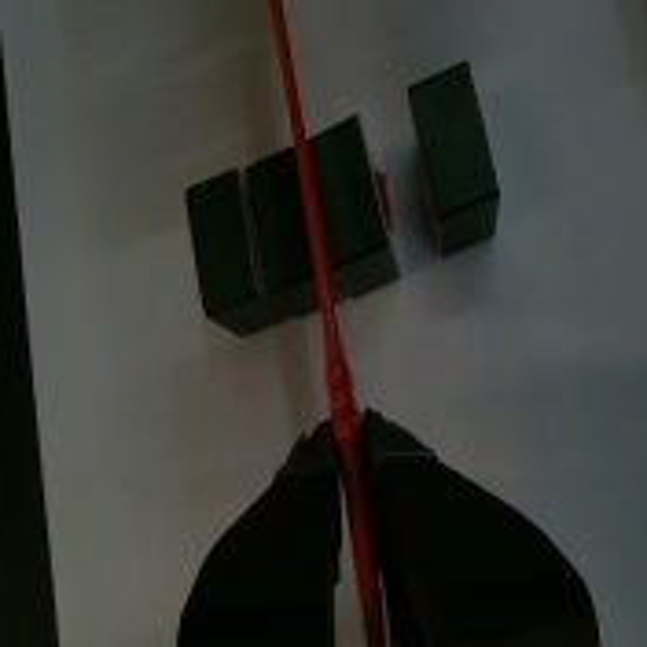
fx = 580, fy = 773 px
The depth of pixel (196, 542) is 237 mm.
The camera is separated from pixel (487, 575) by 76 mm.
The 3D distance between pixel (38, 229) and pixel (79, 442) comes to 80 mm.
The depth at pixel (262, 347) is 242 mm.
